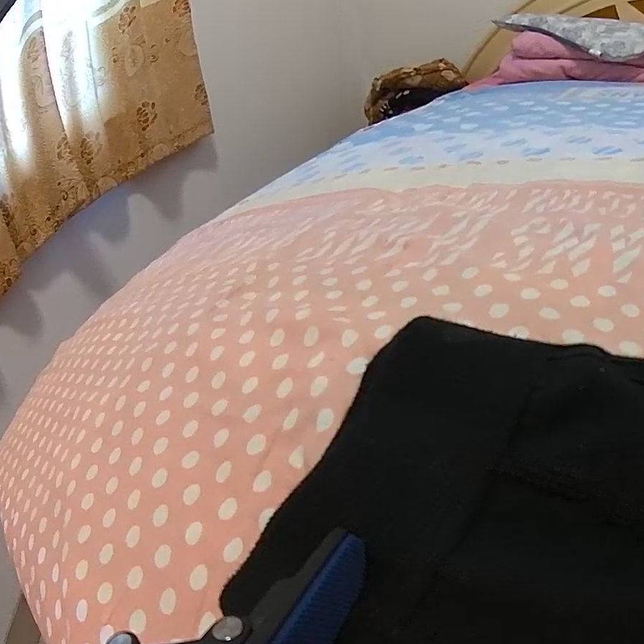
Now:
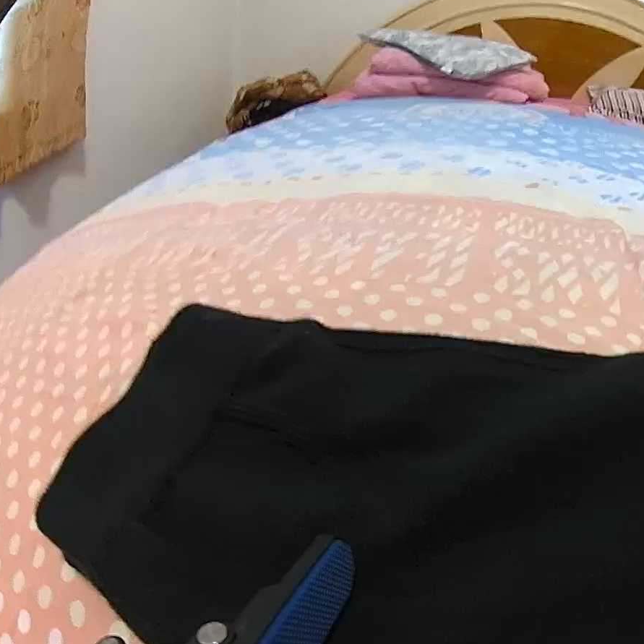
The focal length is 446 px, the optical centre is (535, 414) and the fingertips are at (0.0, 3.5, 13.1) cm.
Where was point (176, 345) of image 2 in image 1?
[411, 371]
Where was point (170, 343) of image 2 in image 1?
[400, 367]
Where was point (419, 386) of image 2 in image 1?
out of view
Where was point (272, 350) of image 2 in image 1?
[557, 388]
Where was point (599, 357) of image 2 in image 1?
out of view
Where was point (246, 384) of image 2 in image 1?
[526, 432]
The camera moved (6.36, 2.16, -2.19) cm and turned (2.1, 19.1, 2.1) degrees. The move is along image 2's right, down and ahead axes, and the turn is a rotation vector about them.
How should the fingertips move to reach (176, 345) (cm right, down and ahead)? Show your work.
In image 1: (411, 371)
Lens distortion: too large to triangulate
Estimated depth ≈ 13.8 cm
Right of the camera ≈ -14.8 cm
Down from the camera ≈ -2.8 cm
From the fingertips = (right, down, depth) - fingertips = (-14.8, -2.8, 13.8) - (0.0, 3.5, 13.1) = (-14.8, -6.3, 0.7) cm
Between the fingers? no
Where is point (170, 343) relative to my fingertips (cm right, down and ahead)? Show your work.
In image 1: (400, 367)
Lens distortion: too large to triangulate
Estimated depth ≈ 13.8 cm
Right of the camera ≈ -15.3 cm
Down from the camera ≈ -3.0 cm
From the fingertips = (right, down, depth) - fingertips = (-15.3, -3.0, 13.8) - (0.0, 3.5, 13.1) = (-15.3, -6.5, 0.7) cm
Between the fingers? no
